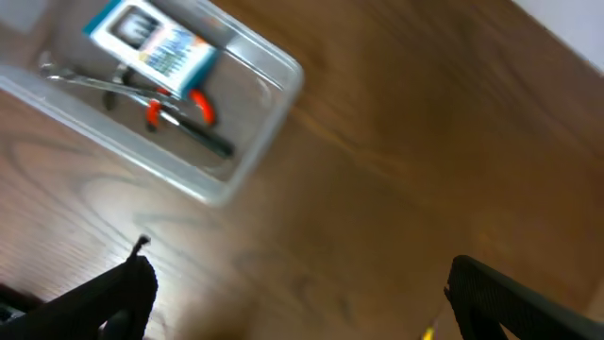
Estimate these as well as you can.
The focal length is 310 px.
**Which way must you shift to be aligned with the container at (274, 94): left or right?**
Left for the container at (274, 94).

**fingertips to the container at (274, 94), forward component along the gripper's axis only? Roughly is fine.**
That'd be 37 centimeters.

